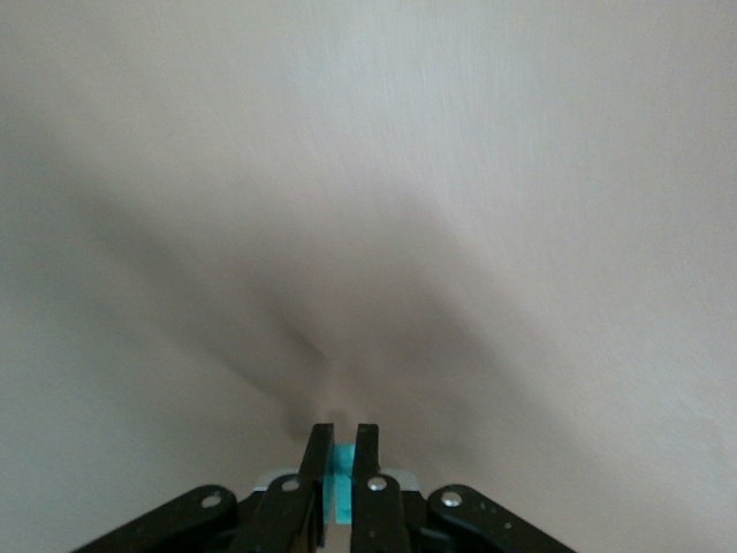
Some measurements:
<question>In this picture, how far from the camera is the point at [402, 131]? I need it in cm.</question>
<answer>16.3 centimeters.</answer>
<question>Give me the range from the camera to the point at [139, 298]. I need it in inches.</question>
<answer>7.0 inches.</answer>
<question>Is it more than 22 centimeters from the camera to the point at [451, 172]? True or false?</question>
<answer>False.</answer>
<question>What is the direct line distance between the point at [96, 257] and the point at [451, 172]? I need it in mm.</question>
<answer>142 millimeters.</answer>
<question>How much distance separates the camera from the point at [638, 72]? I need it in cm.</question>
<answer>15.6 centimeters.</answer>
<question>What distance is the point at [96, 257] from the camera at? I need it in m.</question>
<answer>0.175 meters.</answer>
